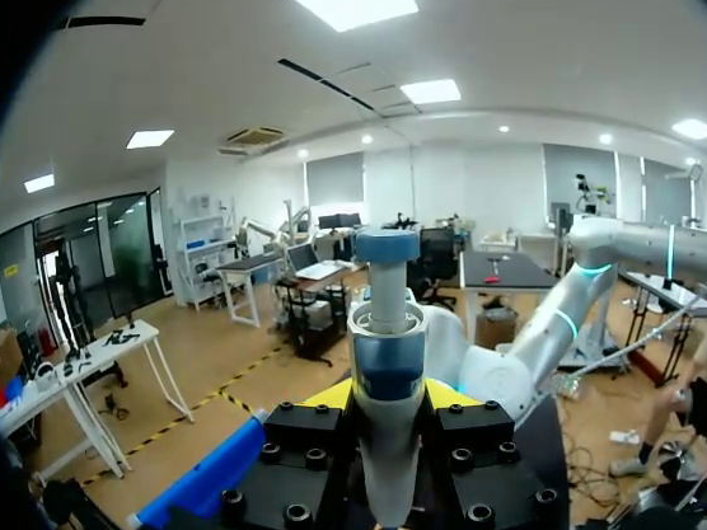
Find which of point (x=185, y=182) and point (x=237, y=414) lies farther from the camera. Use a full sentence.
Of point (x=185, y=182) and point (x=237, y=414), the camera is farther from point (x=185, y=182).

What is the distance between the camera and point (x=346, y=164)? Use a full sentence.
The distance from the camera to point (x=346, y=164) comes out to 5.74m.

Point (x=557, y=162) is less than 1.7m from camera, true?
no

How far off is point (x=210, y=186) from whoever took this picture? Use a full sentence.
Seen from the camera, point (x=210, y=186) lies at a depth of 4.48m.

What's the distance from my viewpoint to point (x=240, y=317)? Use a full sentence.
As far as I can tell, point (x=240, y=317) is 3.51m from the camera.

For this image, determine the depth of point (x=183, y=200). Use a full sentence.
The depth at point (x=183, y=200) is 4.04m.

Please estimate how far point (x=210, y=186) lies from point (x=346, y=164). Use a full sentence.
The segment joining point (x=210, y=186) and point (x=346, y=164) has a length of 2.94m.

